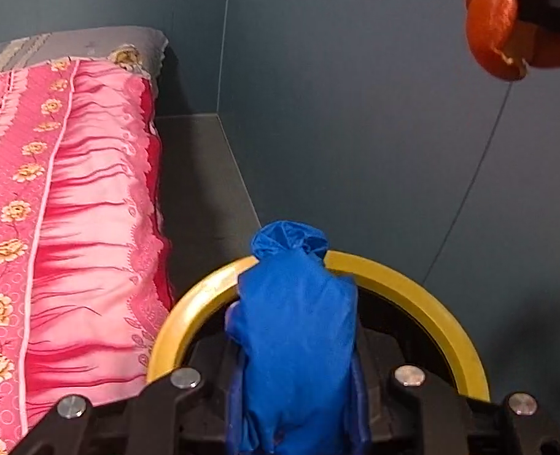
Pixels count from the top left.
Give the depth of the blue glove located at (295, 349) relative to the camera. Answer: About 3.5 inches.
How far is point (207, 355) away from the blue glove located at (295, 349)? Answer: Close to 0.9 inches.
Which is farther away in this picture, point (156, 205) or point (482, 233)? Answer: Point (156, 205) is the farther one.
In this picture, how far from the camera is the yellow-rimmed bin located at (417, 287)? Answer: It's 13.7 inches away.
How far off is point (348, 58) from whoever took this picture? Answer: Point (348, 58) sits about 23.6 inches away.
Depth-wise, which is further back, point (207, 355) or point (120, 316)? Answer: point (120, 316)
